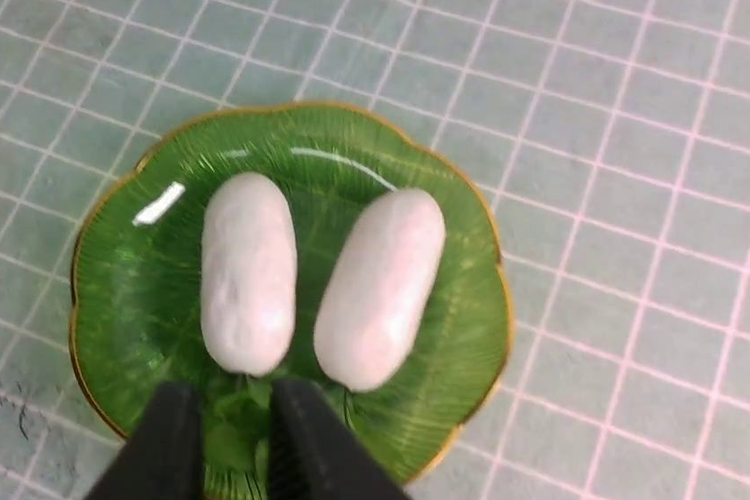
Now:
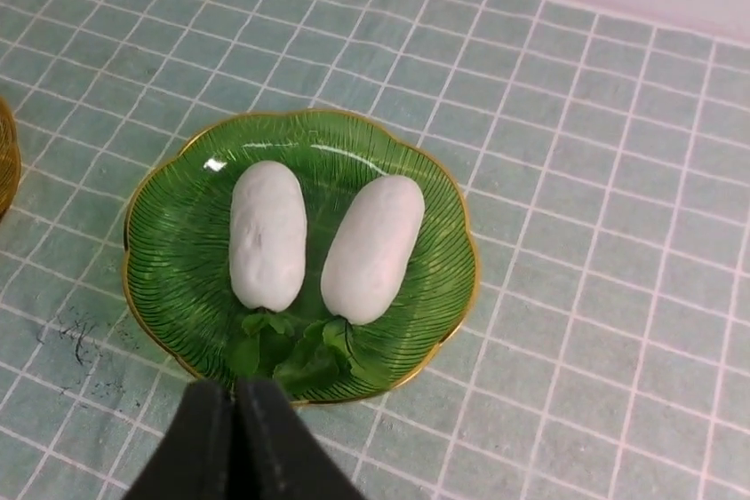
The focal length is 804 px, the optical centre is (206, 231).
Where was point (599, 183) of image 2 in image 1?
[665, 181]
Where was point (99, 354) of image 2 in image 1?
[47, 428]
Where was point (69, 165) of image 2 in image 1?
[8, 173]
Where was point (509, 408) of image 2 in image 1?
[548, 492]
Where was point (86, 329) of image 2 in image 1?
[31, 393]
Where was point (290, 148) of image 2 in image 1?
[276, 153]
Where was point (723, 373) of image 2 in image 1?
out of view
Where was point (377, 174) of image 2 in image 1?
[384, 188]
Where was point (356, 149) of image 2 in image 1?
[359, 155]
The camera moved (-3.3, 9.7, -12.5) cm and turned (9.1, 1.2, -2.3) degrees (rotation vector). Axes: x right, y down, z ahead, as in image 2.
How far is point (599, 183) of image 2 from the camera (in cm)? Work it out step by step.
Match in image 1: (665, 181)
Lens distortion: small
With the camera's turn undone = (665, 181) rotated by (-9.1, -1.2, 2.3) degrees = (644, 327)
Disparity in y = 327 - 183 = 144 px
Pixels from centre = 327 - 231 = 96 px
Depth = (focal length * move down - pixels from centre * move ahead) / disparity = (804 * 9.7 - 96 * (-12.5)) / 144 = (7798.8 - (-1200)) / 144 = 8998.8 / 144 = 62.5 cm
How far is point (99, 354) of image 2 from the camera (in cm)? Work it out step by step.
Match in image 1: (47, 428)
Lens distortion: small
With the camera's turn undone = (47, 428) rotated by (-9.1, -1.2, 2.3) degrees = (9, 564)
Disparity in y = 564 - 354 = 210 px
Pixels from centre = 564 - 231 = 333 px
Depth = (focal length * move down - pixels from centre * move ahead) / disparity = (804 * 9.7 - 333 * (-12.5)) / 210 = (7798.8 - (-4162.5)) / 210 = 11961.3 / 210 = 57.0 cm
